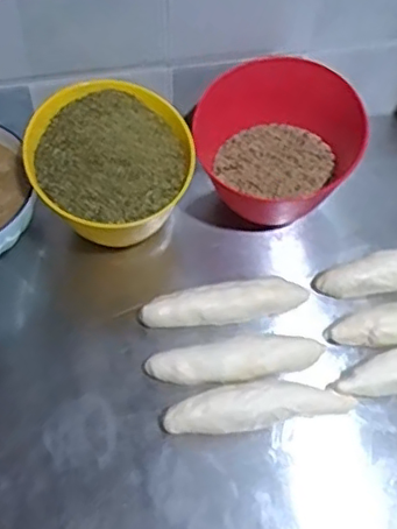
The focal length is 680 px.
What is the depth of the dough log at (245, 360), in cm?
60.3
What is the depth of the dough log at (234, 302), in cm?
64.6
